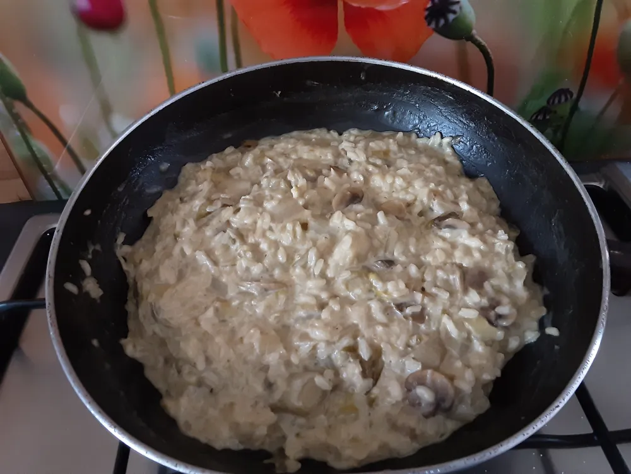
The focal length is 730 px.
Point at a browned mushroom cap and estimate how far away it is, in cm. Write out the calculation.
Position in the image: (430, 392)
Edges: (406, 378), (452, 405)
Apparent size = √((452 - 406)² + (405 - 378)²) = 53 px
Physical size ≈ 2.6 cm
Depth = focal length · physical size / apparent size = 730 · 2.6 / 53 = 35.8 cm
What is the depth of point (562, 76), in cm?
45.6
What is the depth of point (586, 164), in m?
0.50
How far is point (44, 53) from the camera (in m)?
0.43
